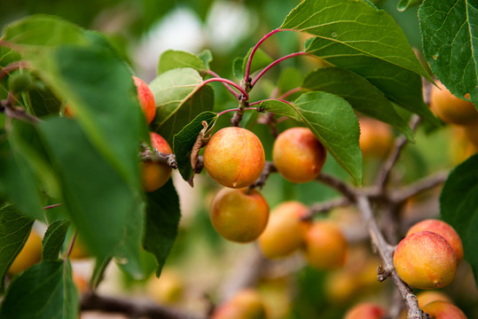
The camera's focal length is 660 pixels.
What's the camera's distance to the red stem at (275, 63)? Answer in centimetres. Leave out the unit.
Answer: 38.9
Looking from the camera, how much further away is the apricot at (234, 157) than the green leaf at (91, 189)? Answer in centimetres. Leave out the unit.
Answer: 6.7
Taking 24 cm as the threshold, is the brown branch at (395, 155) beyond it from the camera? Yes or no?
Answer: Yes
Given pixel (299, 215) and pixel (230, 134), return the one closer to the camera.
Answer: pixel (230, 134)
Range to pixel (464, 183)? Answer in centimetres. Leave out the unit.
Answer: 42.7
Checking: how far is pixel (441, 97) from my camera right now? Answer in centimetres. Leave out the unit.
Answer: 45.2
